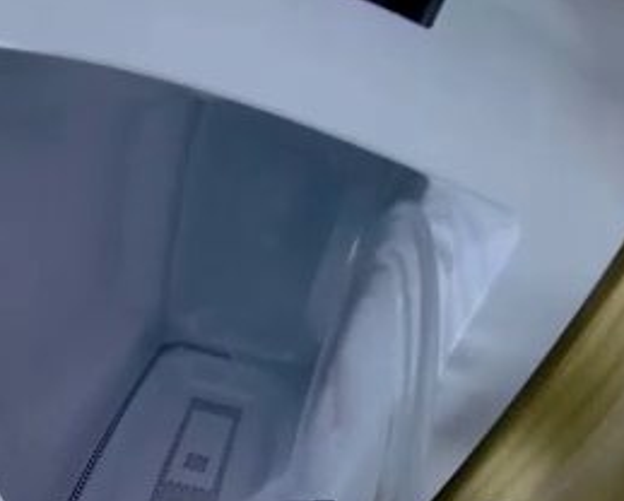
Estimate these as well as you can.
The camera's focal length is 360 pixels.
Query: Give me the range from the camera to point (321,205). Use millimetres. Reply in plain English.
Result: The camera is separated from point (321,205) by 336 mm.
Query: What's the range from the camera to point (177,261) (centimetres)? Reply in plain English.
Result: Looking through the camera, point (177,261) is about 36.7 cm away.
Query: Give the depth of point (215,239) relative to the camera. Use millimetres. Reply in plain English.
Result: The distance between the lens and point (215,239) is 357 mm.
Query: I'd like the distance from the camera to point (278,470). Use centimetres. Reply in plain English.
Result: Seen from the camera, point (278,470) lies at a depth of 28.7 cm.
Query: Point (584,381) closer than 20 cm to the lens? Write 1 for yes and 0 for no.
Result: 1
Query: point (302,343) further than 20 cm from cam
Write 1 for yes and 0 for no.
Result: 1
